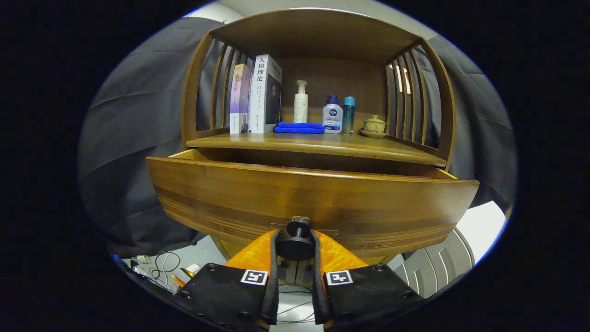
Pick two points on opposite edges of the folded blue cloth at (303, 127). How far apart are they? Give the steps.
Actual span ≈ 13.1 cm
Opposite edges: (275, 127), (324, 128)
Apparent span = √((324 − 275)² + (128 − 127)²) = 49 px
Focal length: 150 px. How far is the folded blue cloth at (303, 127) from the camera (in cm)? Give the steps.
Distance from the camera = focal length × actual span ÷ apparent span = 150 × 13.1 ÷ 49 = 40.1 cm
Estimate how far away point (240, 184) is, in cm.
13.7
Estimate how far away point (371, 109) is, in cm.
47.5
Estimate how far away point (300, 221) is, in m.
0.13
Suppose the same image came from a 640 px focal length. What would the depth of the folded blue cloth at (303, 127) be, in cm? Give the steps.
Distance from the camera = focal length × actual span ÷ apparent span = 640 × 13.1 ÷ 49 = 171.1 cm
